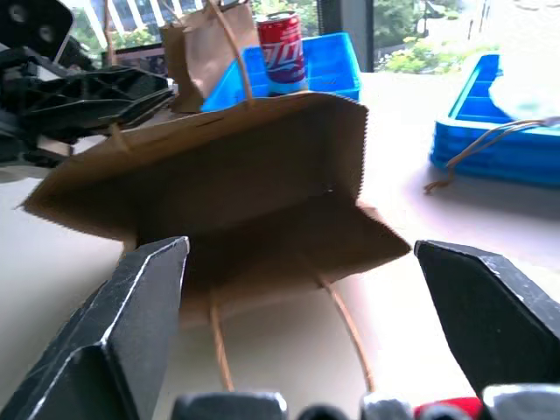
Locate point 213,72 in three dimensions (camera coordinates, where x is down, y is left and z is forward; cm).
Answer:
(-22.4, 10.0, 56.2)

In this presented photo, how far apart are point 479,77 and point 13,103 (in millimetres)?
428

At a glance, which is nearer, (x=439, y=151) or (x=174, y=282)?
(x=174, y=282)

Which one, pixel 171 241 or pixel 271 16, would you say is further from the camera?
pixel 271 16

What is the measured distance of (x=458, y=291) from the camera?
0.272 ft

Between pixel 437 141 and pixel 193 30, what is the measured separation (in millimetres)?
397

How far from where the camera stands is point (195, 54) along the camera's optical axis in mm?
533

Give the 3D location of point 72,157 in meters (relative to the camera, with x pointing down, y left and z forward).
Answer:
(-0.027, 0.107, 0.180)

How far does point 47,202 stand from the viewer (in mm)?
196

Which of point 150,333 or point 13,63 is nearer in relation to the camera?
point 150,333

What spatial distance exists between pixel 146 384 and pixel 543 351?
2.88 inches

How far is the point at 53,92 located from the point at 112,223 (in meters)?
0.105

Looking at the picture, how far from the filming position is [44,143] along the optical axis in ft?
0.598

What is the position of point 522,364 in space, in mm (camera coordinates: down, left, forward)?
(29, -46, 63)

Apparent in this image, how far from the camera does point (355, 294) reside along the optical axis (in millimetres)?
229

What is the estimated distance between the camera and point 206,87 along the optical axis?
0.558 meters

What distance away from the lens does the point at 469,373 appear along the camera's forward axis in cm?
7.8

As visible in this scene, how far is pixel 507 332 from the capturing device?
6.6 centimetres

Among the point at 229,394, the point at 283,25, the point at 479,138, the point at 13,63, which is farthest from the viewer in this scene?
the point at 283,25

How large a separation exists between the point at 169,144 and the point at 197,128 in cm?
2.5

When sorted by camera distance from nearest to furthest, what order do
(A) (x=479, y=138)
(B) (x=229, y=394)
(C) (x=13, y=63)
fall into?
(B) (x=229, y=394) < (C) (x=13, y=63) < (A) (x=479, y=138)

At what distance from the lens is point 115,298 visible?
0.214 ft

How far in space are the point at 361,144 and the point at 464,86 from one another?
0.646 feet
